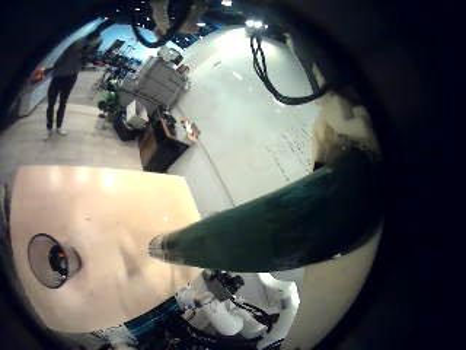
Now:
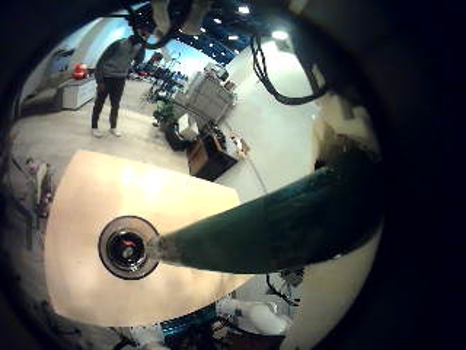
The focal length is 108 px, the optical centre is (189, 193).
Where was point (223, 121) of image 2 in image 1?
[175, 106]
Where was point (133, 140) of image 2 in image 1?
[79, 137]
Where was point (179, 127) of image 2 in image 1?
[127, 115]
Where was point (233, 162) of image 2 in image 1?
[185, 148]
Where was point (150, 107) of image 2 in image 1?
[100, 97]
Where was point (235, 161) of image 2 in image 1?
[186, 146]
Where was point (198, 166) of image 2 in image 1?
[148, 156]
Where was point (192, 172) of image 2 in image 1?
[144, 163]
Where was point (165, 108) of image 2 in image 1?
[111, 97]
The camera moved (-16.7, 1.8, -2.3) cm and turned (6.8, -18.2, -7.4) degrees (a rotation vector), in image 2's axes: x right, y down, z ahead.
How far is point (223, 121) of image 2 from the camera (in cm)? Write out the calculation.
Same point in image 1: (175, 106)
Lens distortion: too large to triangulate
Estimated depth ≈ 192.5 cm
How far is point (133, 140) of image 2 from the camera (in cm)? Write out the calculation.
Same point in image 1: (79, 137)
Lens distortion: too large to triangulate
Estimated depth ≈ 151.9 cm
